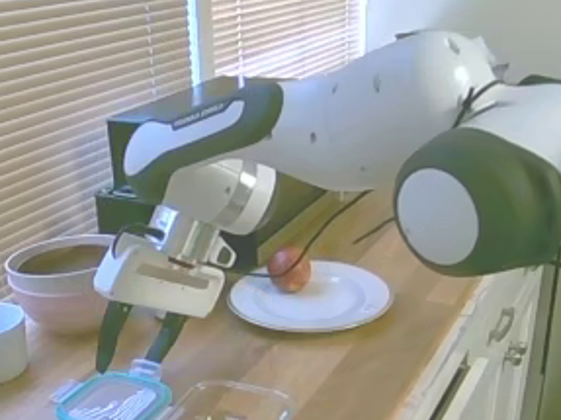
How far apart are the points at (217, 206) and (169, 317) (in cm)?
23.4
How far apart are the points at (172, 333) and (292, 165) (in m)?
0.392
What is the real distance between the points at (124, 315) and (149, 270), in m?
0.065
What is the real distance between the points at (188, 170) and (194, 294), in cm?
26.7
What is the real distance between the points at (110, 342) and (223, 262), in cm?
18.3
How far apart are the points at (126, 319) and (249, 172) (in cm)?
24.7
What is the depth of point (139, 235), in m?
0.936
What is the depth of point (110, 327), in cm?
96.8
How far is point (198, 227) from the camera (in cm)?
94.5
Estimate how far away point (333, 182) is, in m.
0.705
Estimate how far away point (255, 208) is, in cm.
86.2
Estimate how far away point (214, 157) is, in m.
0.744
